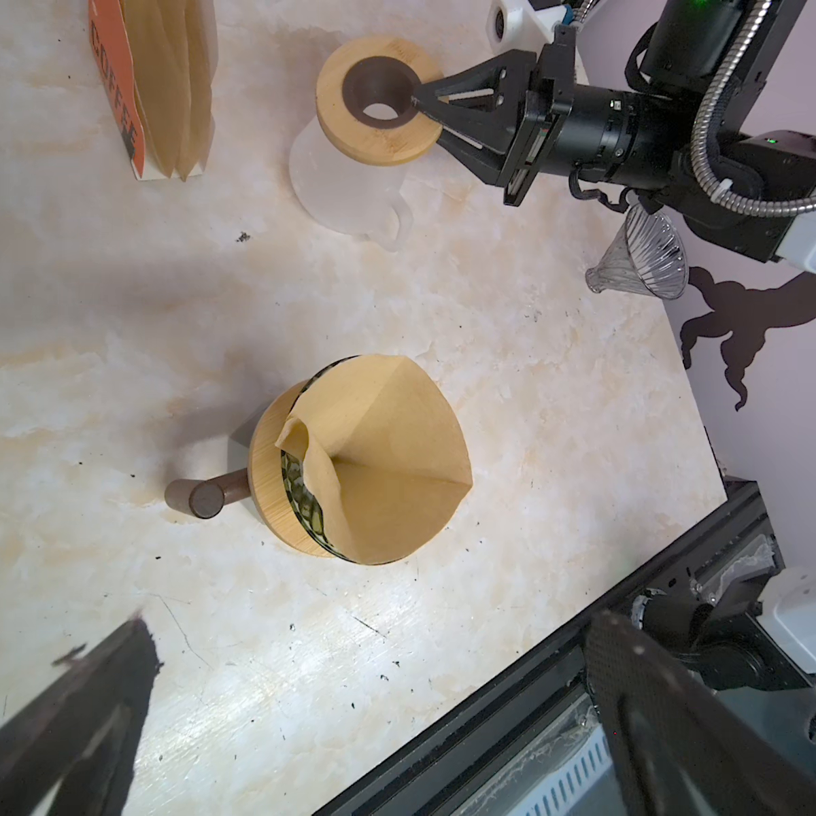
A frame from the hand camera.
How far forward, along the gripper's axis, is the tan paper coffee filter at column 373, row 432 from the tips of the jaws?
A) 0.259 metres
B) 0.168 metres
B
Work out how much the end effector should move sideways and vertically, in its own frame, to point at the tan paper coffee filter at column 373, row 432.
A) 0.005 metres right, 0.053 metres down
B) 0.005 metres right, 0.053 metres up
A
